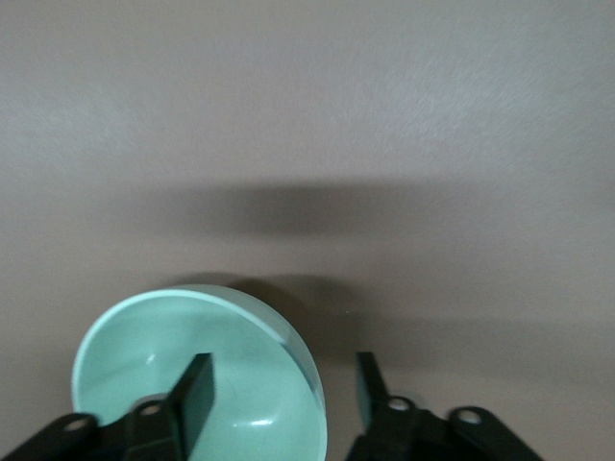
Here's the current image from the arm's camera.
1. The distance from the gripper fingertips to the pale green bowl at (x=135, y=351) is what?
0.111 meters
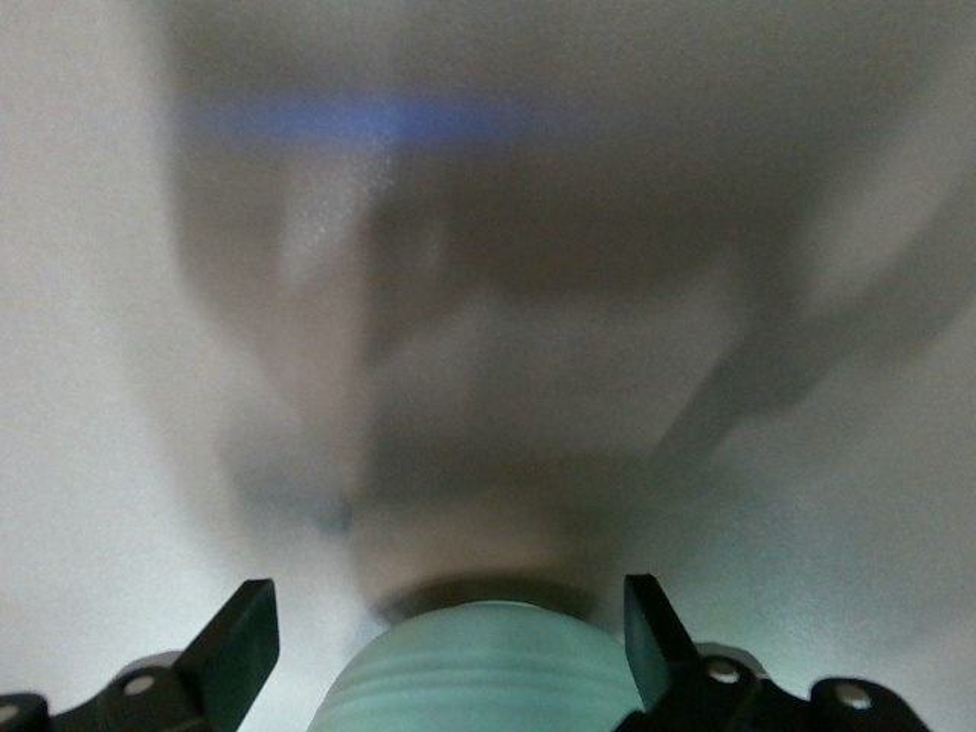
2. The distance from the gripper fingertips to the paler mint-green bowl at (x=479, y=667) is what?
0.023 meters
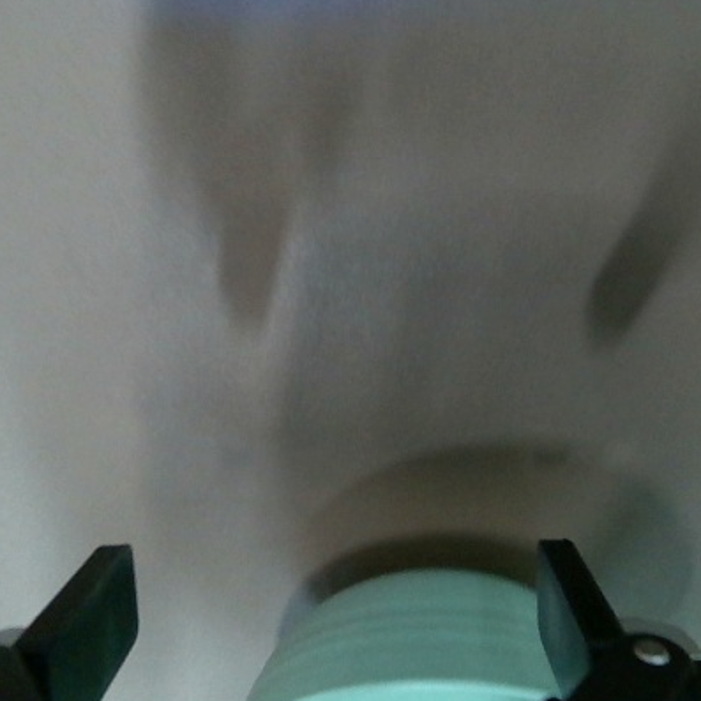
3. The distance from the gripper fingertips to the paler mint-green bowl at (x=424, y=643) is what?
0.039 meters
